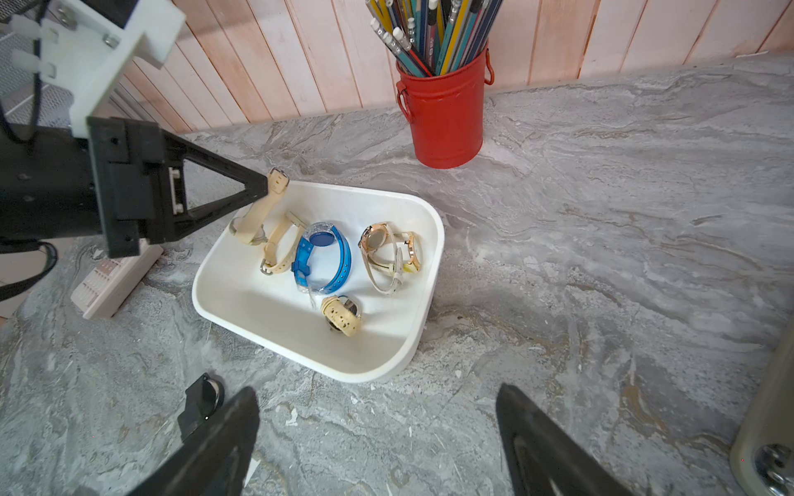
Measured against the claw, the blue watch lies left.
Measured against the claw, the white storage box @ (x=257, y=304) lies left.
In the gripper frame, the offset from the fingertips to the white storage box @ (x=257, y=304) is 5.9in to the left, 4.7in down and 8.1in forward.
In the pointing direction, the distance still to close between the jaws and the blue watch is 9.3in.
